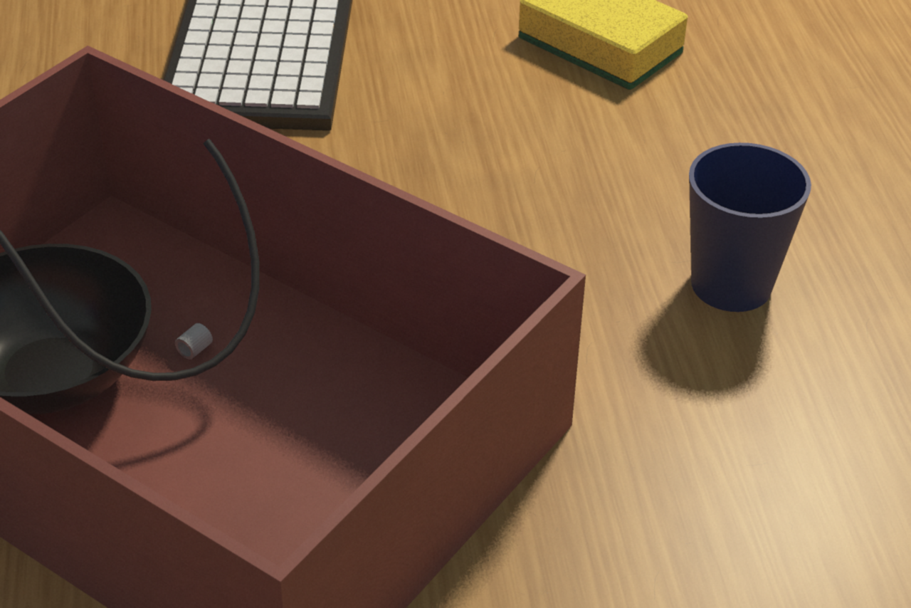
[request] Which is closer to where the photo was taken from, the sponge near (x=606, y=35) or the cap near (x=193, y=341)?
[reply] The cap.
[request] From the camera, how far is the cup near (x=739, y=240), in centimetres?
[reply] ~99.0cm.
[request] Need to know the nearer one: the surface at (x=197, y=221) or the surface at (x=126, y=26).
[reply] The surface at (x=197, y=221).
